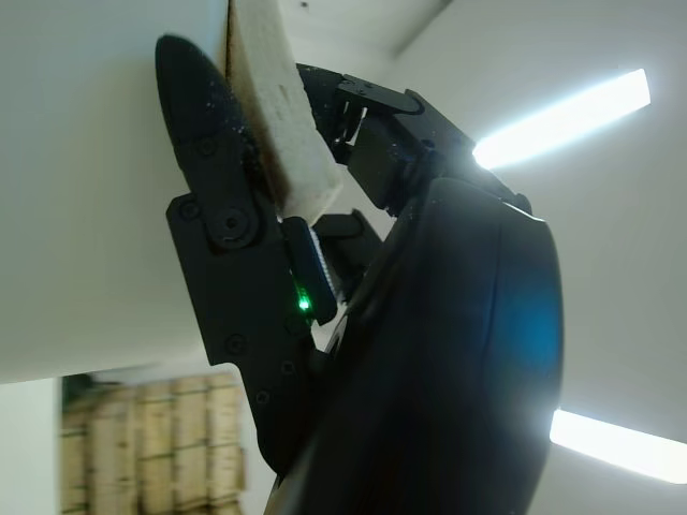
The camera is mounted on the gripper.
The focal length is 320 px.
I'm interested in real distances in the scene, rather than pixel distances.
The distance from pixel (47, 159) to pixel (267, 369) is 8.1 cm.
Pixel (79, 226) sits 9.3 cm from the camera.
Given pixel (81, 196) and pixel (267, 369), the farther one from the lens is pixel (81, 196).
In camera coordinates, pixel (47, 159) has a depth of 8.5 cm.
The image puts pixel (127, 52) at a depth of 8.6 cm.
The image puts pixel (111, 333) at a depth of 10.9 cm.
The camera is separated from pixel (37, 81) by 7.9 cm.
